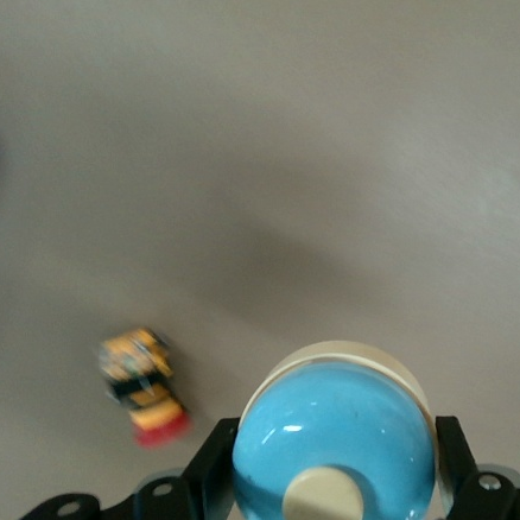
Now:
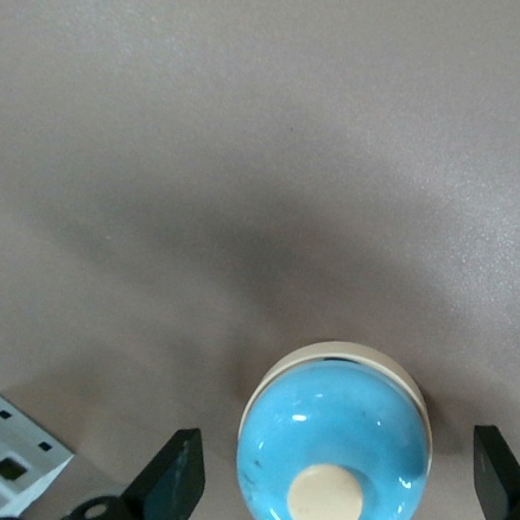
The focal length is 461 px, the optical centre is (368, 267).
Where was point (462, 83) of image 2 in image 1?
out of view
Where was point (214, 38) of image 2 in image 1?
[445, 293]
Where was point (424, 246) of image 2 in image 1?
out of view
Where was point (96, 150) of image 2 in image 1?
[395, 346]
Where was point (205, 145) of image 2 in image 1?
[444, 338]
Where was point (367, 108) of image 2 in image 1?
[515, 315]
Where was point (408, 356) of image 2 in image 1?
out of view
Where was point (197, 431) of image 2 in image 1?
on the gripper
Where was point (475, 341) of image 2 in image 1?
out of view
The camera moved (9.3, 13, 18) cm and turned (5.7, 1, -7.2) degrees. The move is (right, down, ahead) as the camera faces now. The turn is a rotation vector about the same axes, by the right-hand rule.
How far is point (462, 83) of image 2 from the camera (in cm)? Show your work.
Match in image 1: out of view, so can't triangulate
Depth ≈ 14.5 cm
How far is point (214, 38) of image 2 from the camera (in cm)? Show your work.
Match in image 1: (445, 293)
Lens distortion: small
Without the rotation = (445, 293) rotated by (-5.7, -1, 7.2) degrees = (431, 348)
Shift in y = 348 - 38 = 310 px
Pixels from centre = 348 - 267 = 81 px
Depth = (focal length × move down - pixels from centre × move ahead) / shift = (461 × 13 - 81 × 18) / 310 = (5993 - 1458) / 310 = 4535 / 310 = 14.6 cm
